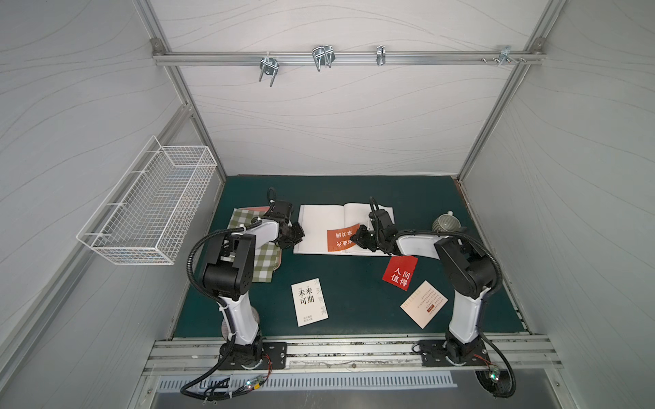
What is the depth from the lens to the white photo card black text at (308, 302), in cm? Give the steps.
Edge pixels: (303, 282), (313, 323)
Physical span ≈ 13.9 cm
Apparent span = √((313 - 303)² + (323 - 282)²) = 42 px
Focal length ≈ 250 px
Distance from the camera = focal length × physical span / apparent span = 250 × 13.9 / 42 = 82.7 cm
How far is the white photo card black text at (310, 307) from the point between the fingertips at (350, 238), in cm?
29.5
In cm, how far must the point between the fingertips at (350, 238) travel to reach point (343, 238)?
3.6
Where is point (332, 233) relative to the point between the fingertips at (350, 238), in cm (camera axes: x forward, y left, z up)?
3.3, 7.0, 1.3
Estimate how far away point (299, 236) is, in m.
0.899
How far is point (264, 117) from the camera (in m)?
1.022
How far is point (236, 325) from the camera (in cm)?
58.8
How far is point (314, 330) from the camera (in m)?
0.806
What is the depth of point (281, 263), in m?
0.949
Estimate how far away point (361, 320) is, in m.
0.819
